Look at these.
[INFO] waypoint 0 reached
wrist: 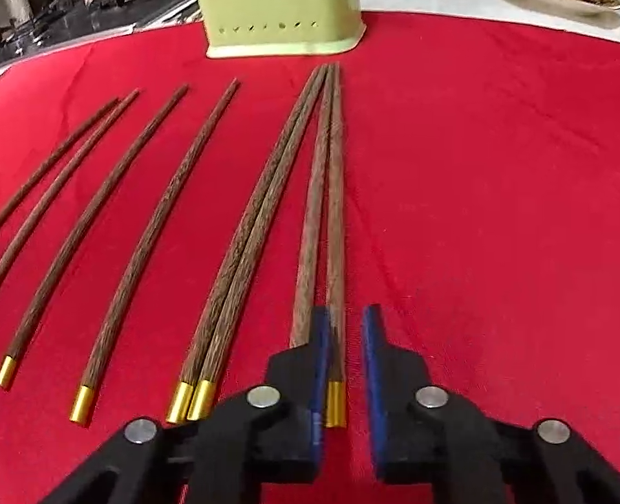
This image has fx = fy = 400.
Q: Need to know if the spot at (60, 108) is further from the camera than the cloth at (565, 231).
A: yes
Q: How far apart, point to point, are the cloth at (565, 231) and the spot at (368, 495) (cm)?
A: 13.9 cm
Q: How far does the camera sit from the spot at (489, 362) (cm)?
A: 12.6 cm
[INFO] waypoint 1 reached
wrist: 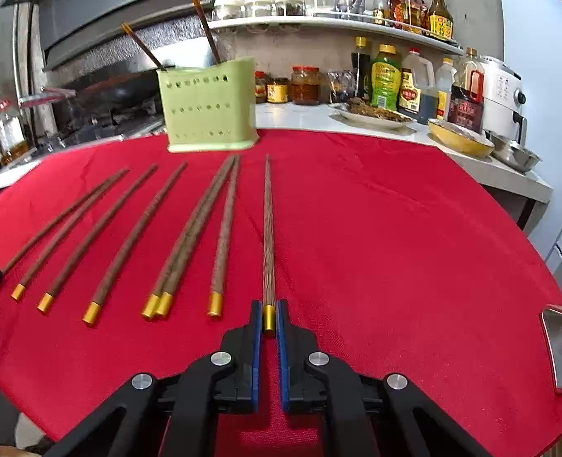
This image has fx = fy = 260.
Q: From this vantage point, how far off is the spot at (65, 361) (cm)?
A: 9.5 cm
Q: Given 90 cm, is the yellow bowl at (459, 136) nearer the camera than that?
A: yes
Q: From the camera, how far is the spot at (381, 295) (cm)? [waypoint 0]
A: 15.1 cm
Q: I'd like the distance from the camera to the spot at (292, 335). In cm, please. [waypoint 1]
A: 8.6 cm
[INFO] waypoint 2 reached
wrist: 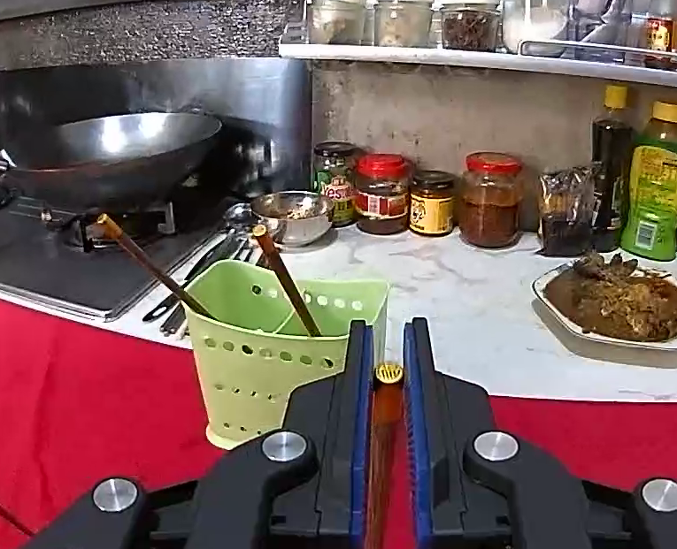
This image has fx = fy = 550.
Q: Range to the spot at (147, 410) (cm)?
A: 47.0 cm
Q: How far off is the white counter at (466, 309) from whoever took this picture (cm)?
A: 64.2 cm
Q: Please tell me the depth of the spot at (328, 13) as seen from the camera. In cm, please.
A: 69.5 cm
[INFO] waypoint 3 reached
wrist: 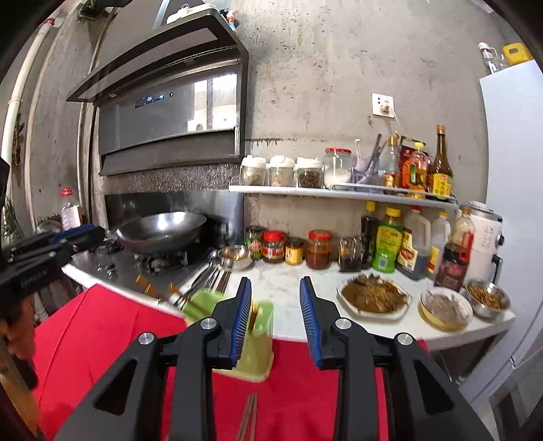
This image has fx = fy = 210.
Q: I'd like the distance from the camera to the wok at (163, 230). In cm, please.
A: 80.3 cm
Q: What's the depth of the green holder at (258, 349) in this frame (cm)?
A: 28.7 cm
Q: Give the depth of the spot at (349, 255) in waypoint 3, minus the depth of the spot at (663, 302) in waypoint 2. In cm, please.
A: 14.5 cm
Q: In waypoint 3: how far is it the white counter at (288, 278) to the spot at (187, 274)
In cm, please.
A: 34.5 cm
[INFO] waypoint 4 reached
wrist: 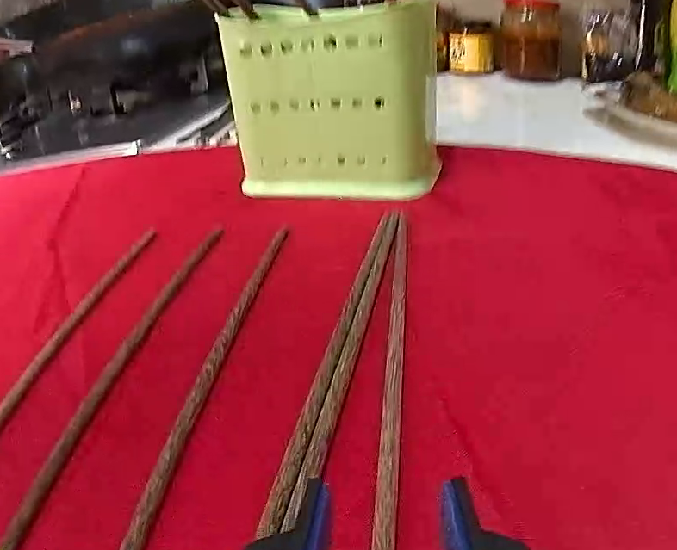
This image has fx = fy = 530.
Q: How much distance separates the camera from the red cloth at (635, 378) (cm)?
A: 19.2 cm
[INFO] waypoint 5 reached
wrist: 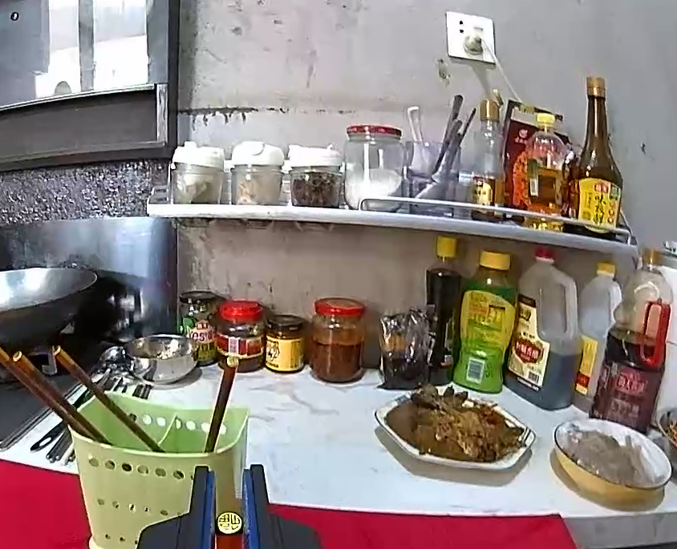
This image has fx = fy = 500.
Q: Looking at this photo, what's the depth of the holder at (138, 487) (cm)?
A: 33.9 cm
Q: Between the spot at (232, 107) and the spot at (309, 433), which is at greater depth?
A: the spot at (232, 107)
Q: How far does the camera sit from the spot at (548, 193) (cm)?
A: 75.9 cm
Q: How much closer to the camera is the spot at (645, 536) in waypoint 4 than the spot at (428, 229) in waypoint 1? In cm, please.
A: 7.4 cm
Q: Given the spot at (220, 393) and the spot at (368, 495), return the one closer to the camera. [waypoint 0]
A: the spot at (368, 495)
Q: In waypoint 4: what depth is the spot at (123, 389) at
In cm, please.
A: 22.1 cm
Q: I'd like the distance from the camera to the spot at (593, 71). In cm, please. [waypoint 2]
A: 60.8 cm
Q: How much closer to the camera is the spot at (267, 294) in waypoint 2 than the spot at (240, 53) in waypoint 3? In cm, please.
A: 9.3 cm
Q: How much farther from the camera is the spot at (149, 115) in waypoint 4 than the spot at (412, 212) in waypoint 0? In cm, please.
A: 50.6 cm
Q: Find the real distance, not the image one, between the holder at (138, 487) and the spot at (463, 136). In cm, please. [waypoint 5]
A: 67.0 cm
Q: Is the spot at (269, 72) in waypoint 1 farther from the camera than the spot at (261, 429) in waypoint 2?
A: yes
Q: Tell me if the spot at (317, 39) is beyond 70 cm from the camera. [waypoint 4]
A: no
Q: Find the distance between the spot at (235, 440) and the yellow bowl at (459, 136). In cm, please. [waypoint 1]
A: 60.9 cm
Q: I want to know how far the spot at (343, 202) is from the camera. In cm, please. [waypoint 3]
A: 73.5 cm
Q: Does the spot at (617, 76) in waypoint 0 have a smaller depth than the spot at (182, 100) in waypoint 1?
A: yes
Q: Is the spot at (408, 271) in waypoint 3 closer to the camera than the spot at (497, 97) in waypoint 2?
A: yes
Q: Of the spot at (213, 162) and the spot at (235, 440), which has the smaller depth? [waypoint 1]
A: the spot at (235, 440)
